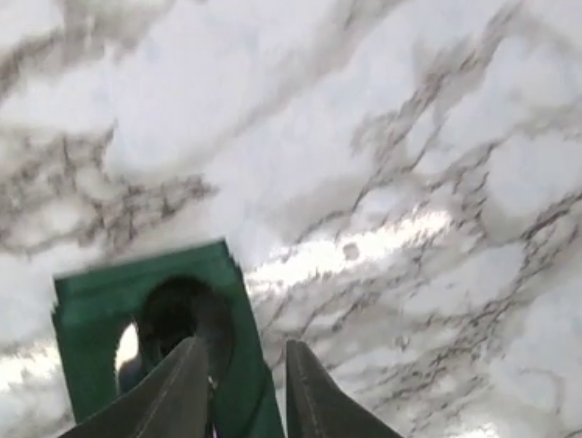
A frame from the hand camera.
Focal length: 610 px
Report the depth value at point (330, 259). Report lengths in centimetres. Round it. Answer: 30cm.
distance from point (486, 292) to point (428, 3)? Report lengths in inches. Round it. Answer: 6in
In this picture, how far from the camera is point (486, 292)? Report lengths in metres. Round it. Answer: 0.32m or so.
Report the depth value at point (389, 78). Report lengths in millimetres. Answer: Estimated at 330mm.
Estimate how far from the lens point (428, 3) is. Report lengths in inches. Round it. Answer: Maybe 14in.
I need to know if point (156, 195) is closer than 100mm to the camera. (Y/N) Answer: N
